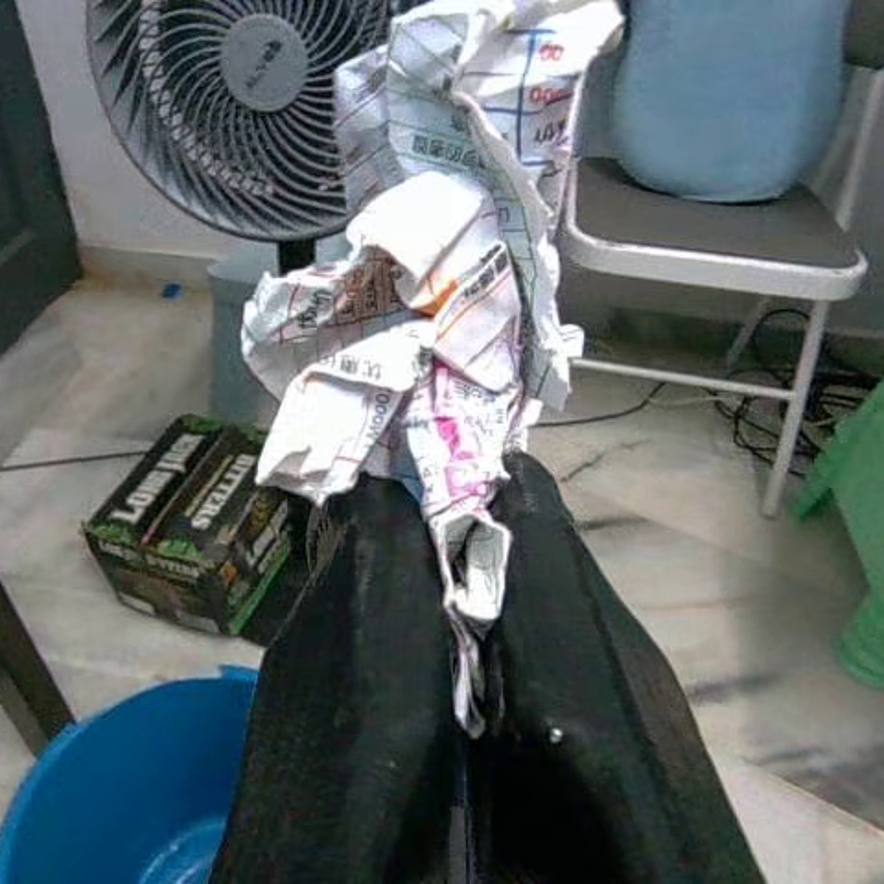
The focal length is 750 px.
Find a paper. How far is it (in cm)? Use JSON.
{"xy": [409, 354], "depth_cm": 8.1}
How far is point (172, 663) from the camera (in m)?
0.90
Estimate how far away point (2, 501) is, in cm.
108.0
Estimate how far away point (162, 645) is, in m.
0.92
